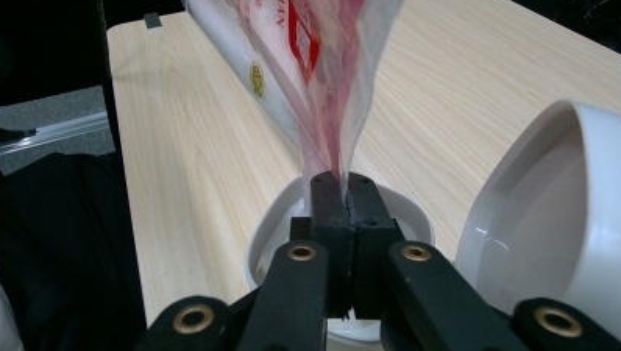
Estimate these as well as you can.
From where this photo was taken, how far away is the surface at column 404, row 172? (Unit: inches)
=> 12.0 inches
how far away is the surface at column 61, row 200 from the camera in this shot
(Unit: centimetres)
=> 36.1 centimetres
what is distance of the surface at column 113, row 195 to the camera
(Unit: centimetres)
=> 37.6 centimetres
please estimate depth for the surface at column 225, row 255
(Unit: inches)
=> 10.0 inches
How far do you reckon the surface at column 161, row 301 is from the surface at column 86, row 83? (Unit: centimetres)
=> 133.0 centimetres
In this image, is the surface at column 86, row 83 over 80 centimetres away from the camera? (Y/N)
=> Y
